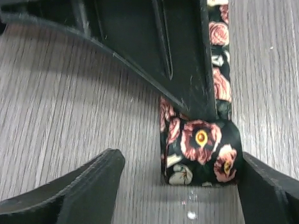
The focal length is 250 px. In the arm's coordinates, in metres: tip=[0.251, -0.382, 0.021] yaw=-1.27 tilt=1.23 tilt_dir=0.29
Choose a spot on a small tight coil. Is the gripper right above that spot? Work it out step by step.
Small tight coil: at (201, 150)
Going straight down, the gripper lands at: (178, 156)
Error right in the image ~ 0.011 m
Error up in the image ~ -0.002 m
Image right, in the arm's axes = (cos(yaw), sin(yaw)) = (cos(-1.27), sin(-1.27)) = (0.296, -0.955)
Image up, in the arm's axes = (-sin(yaw), cos(yaw)) = (0.955, 0.296)
Move = error right * image right + error up * image up = 0.011 * (0.296, -0.955) + (-0.002) * (0.955, 0.296) = (0.001, -0.011) m
Goal = tip + move = (0.251, -0.382) + (0.001, -0.011) = (0.252, -0.393) m
Distance to move = sqrt(0.001**2 + (-0.011)**2) = 0.011 m
Lined up (within 0.02 m)? 0.011 < 0.02, so yes
